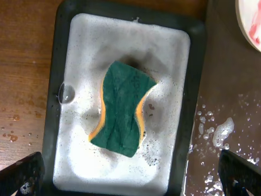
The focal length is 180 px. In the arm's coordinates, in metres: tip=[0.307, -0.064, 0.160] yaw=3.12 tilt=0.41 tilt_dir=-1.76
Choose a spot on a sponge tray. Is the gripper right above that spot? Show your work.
Sponge tray: at (56, 81)
Going straight down, the gripper lands at: (124, 118)
Offset right in the picture ≈ -0.093 m
Offset up in the picture ≈ 0.047 m
Picture right, in the arm's axes = (cos(yaw), sin(yaw)) = (cos(3.12), sin(3.12)) = (-1.000, 0.022)
Picture up, in the arm's axes = (-sin(yaw), cos(yaw)) = (-0.022, -1.000)
Move = offset right · picture right + offset up · picture up = -0.093 · (-1.000, 0.022) + 0.047 · (-0.022, -1.000) = (0.092, -0.049) m
New position = tip + move = (0.307, -0.064) + (0.092, -0.049) = (0.399, -0.113) m
Length of the move = √(0.092² + (-0.049)²) = 0.104 m
Lined up (within 0.02 m)? 0.104 ≥ 0.02, so no
